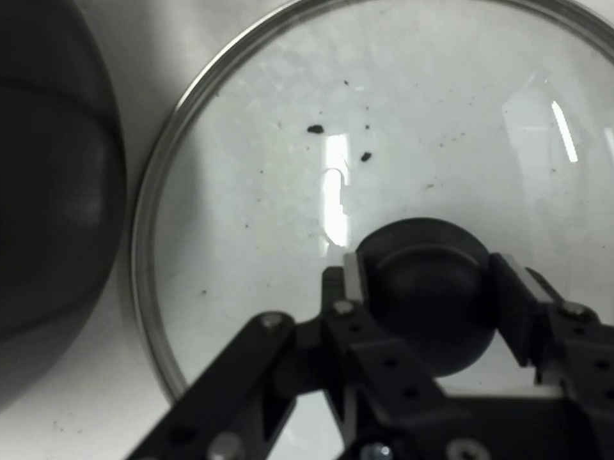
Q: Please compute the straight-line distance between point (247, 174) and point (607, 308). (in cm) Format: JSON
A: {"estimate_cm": 17.1}
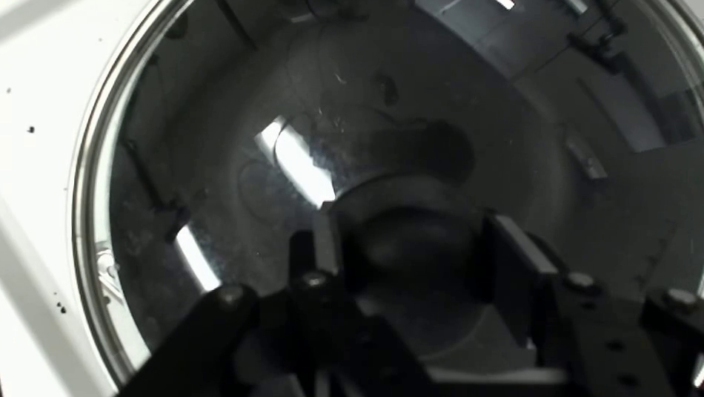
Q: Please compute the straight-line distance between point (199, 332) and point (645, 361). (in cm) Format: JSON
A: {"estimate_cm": 8.0}
